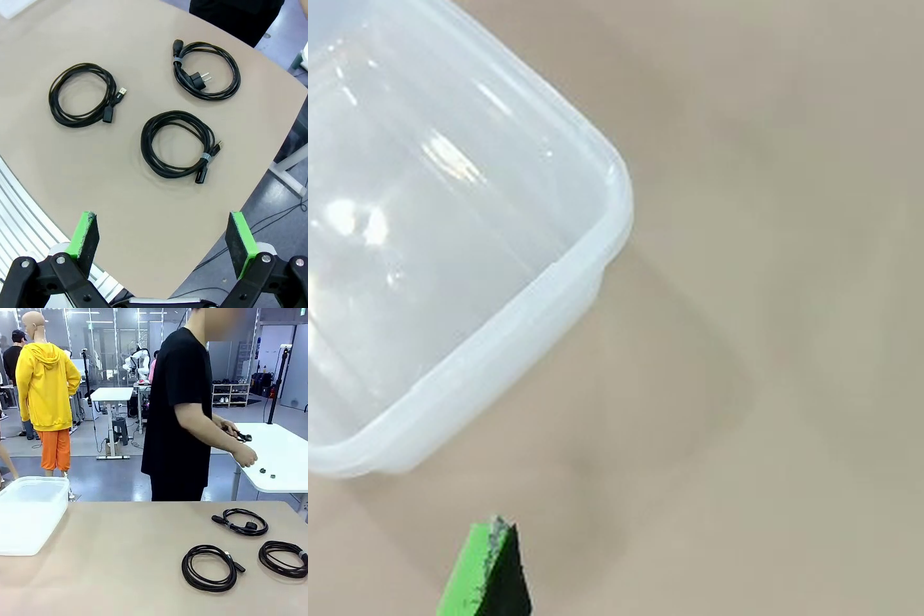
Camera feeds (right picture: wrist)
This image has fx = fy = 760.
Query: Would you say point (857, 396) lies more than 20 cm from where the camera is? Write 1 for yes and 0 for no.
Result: 1
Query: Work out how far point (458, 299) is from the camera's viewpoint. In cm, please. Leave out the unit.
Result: 45.4
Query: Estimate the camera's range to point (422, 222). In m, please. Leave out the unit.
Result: 0.475
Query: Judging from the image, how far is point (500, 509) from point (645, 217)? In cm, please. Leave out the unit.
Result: 20.0
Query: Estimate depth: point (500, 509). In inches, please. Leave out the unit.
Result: 16.1
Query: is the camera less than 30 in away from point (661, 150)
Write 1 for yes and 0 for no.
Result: 1
